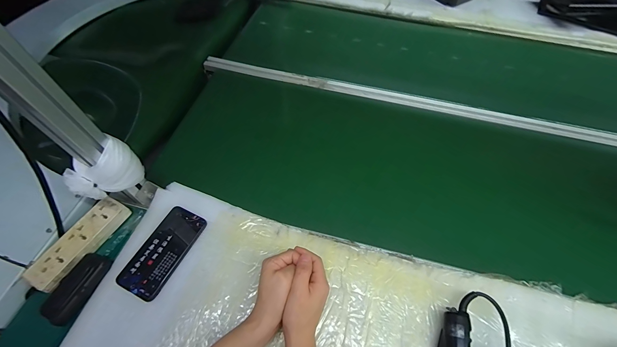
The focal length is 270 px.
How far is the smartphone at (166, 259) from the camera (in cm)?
48.7
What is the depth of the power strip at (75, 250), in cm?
48.5
